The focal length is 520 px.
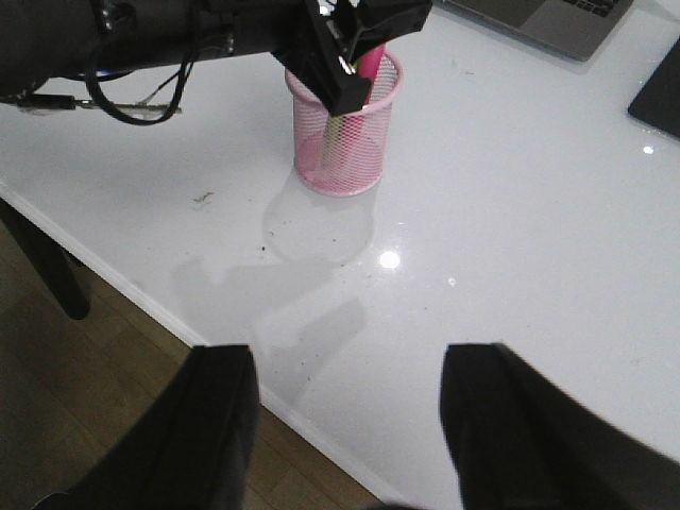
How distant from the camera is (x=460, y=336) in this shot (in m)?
0.39

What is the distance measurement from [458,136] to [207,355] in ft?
1.46

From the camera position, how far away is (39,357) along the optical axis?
3.792 feet

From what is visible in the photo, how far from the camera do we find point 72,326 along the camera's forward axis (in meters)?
1.20

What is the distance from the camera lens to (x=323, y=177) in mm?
442

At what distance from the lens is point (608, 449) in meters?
0.07

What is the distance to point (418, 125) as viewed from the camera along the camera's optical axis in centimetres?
51.2

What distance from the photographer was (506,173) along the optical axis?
47.9cm

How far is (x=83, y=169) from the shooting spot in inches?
18.21

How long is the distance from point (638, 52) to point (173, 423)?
0.67 metres

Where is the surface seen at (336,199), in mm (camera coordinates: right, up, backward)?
(0, 38, -454)

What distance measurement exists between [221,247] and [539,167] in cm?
29.6

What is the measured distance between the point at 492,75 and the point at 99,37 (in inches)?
17.11

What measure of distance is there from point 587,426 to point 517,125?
18.86 inches

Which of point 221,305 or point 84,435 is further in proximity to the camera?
point 84,435

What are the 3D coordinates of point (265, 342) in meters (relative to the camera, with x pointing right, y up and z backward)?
(-0.051, -0.072, -0.376)

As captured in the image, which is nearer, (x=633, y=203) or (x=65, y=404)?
(x=633, y=203)

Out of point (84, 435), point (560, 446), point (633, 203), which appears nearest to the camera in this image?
point (560, 446)

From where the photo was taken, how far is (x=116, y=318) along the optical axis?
3.987ft

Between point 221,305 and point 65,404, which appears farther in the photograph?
point 65,404

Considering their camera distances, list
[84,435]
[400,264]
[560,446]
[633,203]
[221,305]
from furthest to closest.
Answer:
[84,435], [633,203], [400,264], [221,305], [560,446]

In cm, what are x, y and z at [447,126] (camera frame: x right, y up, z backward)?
(10.9, 11.3, -51.2)

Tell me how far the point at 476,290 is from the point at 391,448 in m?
0.14
